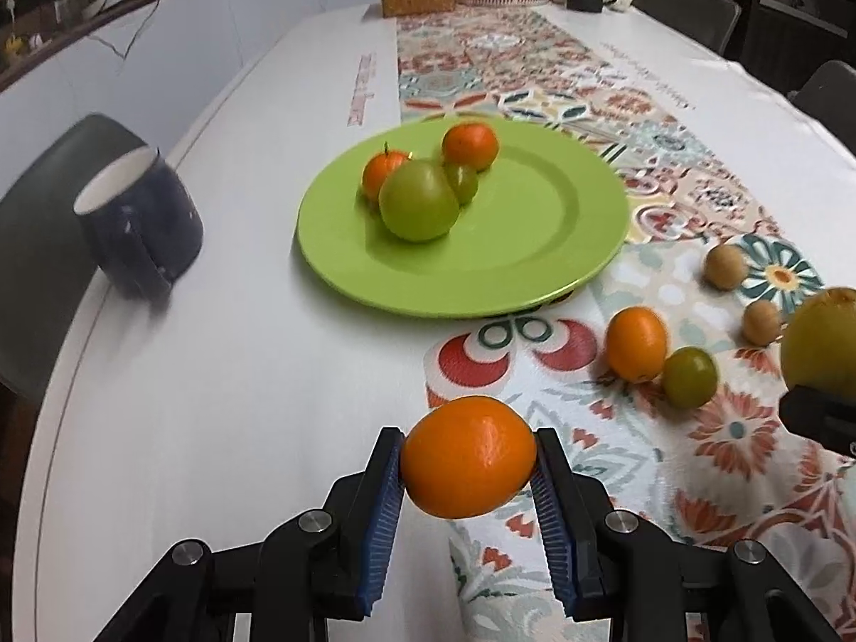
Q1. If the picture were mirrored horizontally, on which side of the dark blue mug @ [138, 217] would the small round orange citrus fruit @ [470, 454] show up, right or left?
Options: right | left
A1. left

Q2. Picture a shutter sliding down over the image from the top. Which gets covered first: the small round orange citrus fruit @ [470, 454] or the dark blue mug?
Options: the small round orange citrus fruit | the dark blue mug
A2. the dark blue mug

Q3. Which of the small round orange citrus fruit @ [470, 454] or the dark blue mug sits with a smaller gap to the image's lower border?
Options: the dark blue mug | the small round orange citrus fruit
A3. the small round orange citrus fruit

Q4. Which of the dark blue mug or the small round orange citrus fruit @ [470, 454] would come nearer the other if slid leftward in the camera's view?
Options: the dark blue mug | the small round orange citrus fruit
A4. the small round orange citrus fruit

